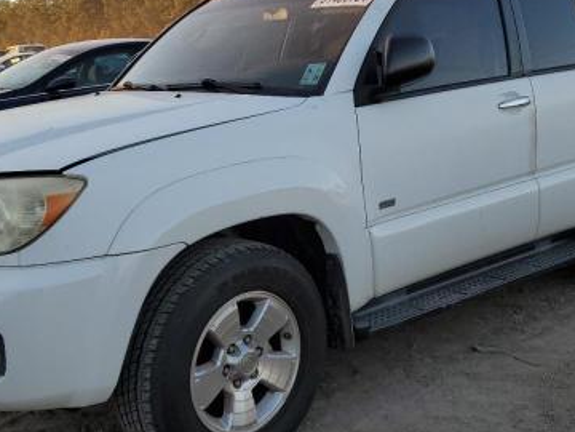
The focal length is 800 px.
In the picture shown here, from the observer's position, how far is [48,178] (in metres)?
2.48

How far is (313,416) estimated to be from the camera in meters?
3.30

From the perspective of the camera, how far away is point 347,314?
3172mm

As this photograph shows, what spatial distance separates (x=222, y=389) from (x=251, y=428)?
20 centimetres

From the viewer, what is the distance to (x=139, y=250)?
2.49 meters

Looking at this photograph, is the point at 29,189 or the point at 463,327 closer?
the point at 29,189

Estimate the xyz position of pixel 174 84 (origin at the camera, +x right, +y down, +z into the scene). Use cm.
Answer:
(-51, -59, 367)

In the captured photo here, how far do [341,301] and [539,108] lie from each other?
1.53m

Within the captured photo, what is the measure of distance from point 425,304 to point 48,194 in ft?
5.63

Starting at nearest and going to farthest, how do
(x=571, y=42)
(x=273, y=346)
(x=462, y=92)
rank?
(x=273, y=346) → (x=462, y=92) → (x=571, y=42)

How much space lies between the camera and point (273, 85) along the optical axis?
10.8ft

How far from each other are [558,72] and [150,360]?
2642mm

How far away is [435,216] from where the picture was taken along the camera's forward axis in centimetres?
343

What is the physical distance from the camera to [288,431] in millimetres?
3001

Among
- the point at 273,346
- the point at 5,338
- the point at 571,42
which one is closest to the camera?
the point at 5,338

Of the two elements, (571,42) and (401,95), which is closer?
(401,95)

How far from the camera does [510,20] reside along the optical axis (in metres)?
3.92

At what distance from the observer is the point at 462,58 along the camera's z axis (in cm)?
365

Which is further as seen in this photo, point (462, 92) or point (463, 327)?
point (463, 327)

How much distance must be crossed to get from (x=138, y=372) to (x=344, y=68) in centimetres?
143

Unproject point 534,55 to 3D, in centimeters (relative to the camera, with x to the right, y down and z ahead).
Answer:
(122, -79, 399)

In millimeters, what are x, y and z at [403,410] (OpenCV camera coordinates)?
(489, 819, 3340)

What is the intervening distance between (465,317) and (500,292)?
529mm
